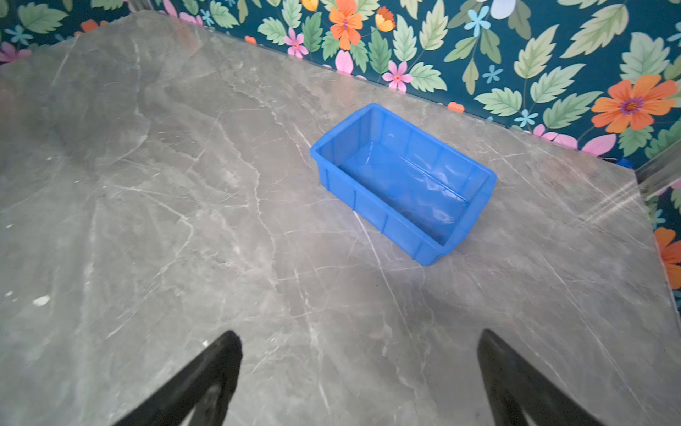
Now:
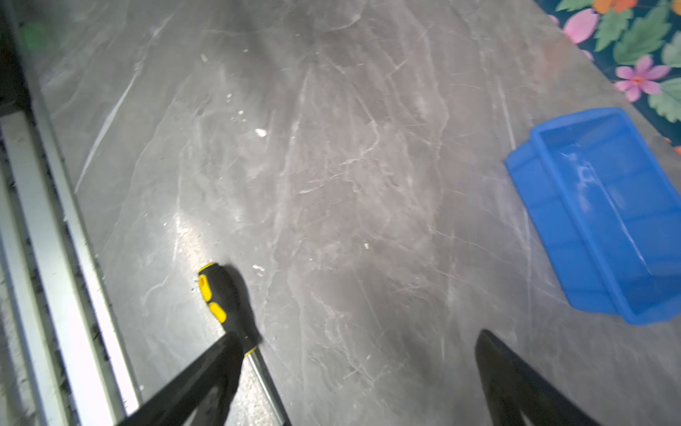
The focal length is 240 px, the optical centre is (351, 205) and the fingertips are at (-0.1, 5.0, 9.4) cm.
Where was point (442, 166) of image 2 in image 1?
[266, 218]
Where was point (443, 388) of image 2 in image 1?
out of view
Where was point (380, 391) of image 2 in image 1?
out of view
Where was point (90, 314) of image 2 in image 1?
out of view
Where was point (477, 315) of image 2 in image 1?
[347, 333]
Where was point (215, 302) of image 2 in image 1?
out of view
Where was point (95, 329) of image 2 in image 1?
out of view
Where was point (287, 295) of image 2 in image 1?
out of view
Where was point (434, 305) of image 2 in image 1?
[300, 355]
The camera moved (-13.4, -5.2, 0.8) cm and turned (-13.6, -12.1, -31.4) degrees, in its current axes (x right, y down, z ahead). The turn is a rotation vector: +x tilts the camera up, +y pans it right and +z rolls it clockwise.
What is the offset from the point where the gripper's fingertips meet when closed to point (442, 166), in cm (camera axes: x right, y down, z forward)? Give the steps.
Same point in image 1: (266, 218)
Lens distortion: small
With the camera's turn undone = (266, 218) rotated by (13.6, 12.1, 31.4) degrees = (336, 131)
Disparity in x = 336 − 442 = -106 px
Pixels from centre = 336 − 351 = -15 px
Depth = (focal length × move right − pixels from centre × move ahead) / disparity = (240 × (-13.4) − (-15) × 0.8) / (-106) = (-3216 − (-12)) / (-106) = -3204 / (-106) = 30.2 cm
Right of the camera ≈ 11.4 cm
Down from the camera ≈ -4.6 cm
Offset = (right, down, depth) − fingertips = (11.4, -4.6, 30.2) − (-0.1, 5.0, 9.4) = (11.5, -9.6, 20.8) cm
Between the fingers? no
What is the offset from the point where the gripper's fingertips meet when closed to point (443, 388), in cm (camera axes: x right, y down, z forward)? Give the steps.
Same point in image 1: out of view, so can't triangulate
Estimated depth ≈ 23.0 cm
Right of the camera ≈ 8.7 cm
Down from the camera ≈ 16.5 cm
Offset = (right, down, depth) − fingertips = (8.7, 16.5, 23.0) − (-0.1, 5.0, 9.4) = (8.8, 11.5, 13.6) cm
Between the fingers? no
